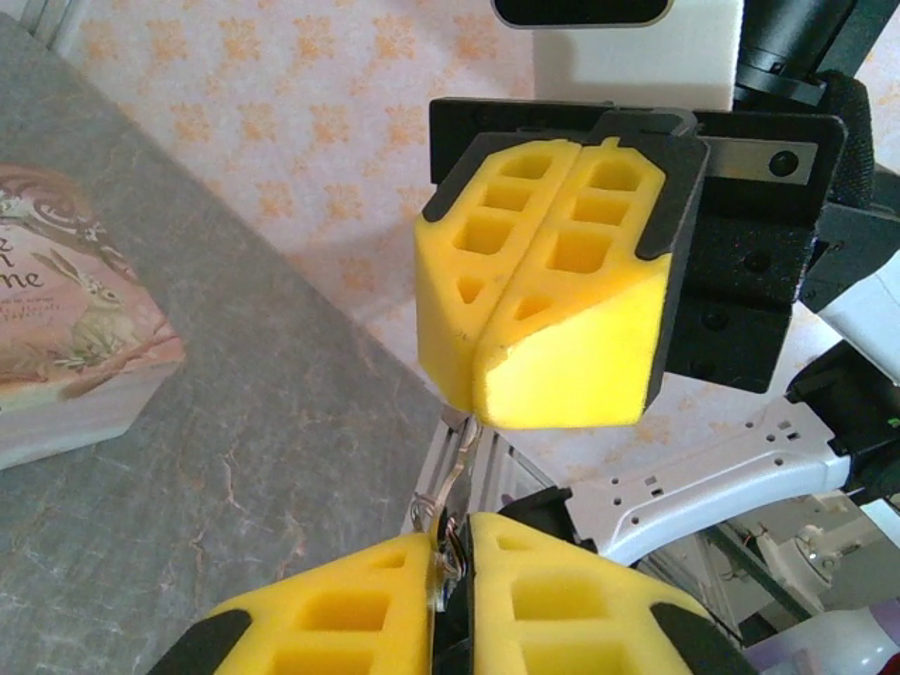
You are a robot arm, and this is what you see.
The box at (89,345) lies to the gripper's left.
The forward distance from the fingertips along the gripper's pointing direction to the box at (89,345) is 20.7 centimeters.
